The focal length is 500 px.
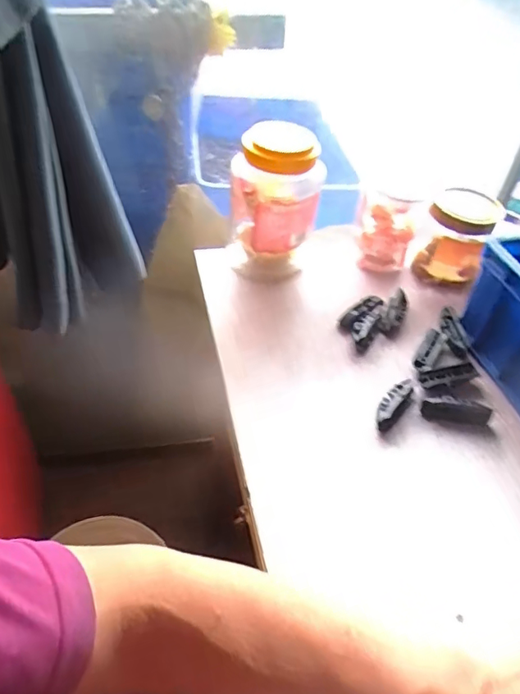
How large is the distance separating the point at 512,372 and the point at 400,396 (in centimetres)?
13.3

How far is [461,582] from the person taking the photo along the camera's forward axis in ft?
1.342

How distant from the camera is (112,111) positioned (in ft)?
2.717

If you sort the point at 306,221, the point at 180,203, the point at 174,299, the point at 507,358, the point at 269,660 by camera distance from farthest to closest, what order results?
the point at 174,299, the point at 180,203, the point at 306,221, the point at 507,358, the point at 269,660

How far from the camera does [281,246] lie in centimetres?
63.7

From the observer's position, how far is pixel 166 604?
279 millimetres

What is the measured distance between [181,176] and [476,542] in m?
0.943

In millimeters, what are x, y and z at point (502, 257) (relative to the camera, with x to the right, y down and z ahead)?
(250, -92, 521)

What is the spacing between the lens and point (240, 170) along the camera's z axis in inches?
23.08

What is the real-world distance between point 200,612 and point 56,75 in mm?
536

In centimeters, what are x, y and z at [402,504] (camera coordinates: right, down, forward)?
(12.8, 14.1, 45.2)

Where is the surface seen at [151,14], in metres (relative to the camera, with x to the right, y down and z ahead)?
(-0.178, -0.544, 0.824)

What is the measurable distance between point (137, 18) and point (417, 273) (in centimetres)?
60.9

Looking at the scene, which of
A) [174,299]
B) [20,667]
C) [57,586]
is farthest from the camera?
[174,299]

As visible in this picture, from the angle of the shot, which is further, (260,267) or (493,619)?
(260,267)

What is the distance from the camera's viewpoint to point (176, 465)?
133.1cm

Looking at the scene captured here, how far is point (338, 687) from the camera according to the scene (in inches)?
11.69

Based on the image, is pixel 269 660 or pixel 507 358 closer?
pixel 269 660

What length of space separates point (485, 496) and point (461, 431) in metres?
0.069

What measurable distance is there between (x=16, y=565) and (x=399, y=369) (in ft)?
1.353

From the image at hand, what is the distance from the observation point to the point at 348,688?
29.8cm

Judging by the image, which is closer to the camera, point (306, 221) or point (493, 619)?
point (493, 619)

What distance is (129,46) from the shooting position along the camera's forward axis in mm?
855
